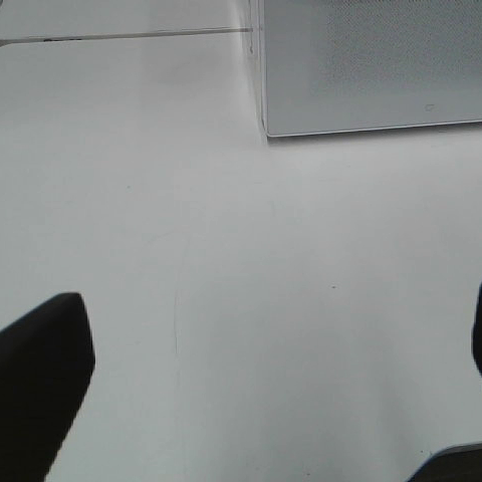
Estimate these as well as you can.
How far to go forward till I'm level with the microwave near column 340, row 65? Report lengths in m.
0.407 meters

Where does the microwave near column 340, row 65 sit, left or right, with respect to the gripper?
right

